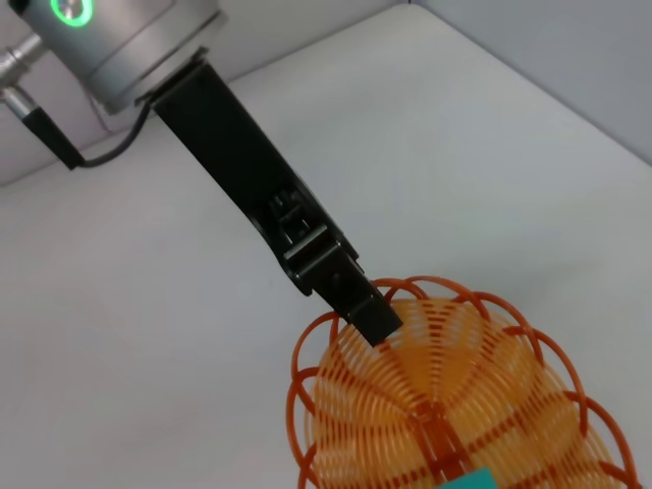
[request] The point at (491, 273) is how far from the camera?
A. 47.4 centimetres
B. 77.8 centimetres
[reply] A
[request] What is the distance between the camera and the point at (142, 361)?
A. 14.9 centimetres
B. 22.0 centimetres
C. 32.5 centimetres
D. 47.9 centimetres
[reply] D
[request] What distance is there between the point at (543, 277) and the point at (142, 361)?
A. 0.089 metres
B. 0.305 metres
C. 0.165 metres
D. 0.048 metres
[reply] B
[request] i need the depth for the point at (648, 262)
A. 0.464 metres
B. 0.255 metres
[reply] A
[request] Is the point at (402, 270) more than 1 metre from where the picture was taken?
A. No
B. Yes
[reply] A
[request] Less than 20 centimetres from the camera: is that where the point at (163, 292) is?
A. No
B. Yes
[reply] A
